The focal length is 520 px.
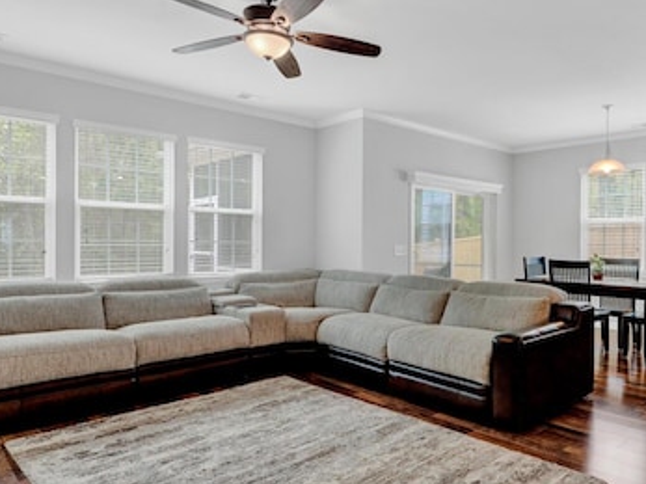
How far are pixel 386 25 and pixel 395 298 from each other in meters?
2.35

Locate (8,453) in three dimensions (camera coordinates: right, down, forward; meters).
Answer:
(-1.76, 1.20, 3.05)

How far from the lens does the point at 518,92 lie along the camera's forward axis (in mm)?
5126

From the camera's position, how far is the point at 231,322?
4.47m

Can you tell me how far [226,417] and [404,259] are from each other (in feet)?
11.6

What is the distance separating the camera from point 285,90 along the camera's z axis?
5.33 meters

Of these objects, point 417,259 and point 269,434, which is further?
point 417,259

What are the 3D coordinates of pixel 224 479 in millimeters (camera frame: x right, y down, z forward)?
(-491, 1206, 2638)

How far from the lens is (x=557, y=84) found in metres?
4.84

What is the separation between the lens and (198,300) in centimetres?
490

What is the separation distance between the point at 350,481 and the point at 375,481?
4.8 inches

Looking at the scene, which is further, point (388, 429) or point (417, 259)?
point (417, 259)

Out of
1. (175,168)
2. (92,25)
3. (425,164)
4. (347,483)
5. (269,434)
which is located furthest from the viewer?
(425,164)

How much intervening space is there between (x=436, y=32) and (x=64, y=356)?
11.2 feet

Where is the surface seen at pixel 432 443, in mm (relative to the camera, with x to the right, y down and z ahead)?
(659, 1202, 3000)

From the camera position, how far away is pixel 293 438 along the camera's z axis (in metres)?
3.15

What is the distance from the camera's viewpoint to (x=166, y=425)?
3.43 meters

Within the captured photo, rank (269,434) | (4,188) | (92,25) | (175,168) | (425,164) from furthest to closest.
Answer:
(425,164) > (175,168) > (4,188) > (92,25) > (269,434)

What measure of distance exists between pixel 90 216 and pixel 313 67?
96.3 inches

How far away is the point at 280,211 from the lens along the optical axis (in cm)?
622

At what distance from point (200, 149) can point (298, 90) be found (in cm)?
125

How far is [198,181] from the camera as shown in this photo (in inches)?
223
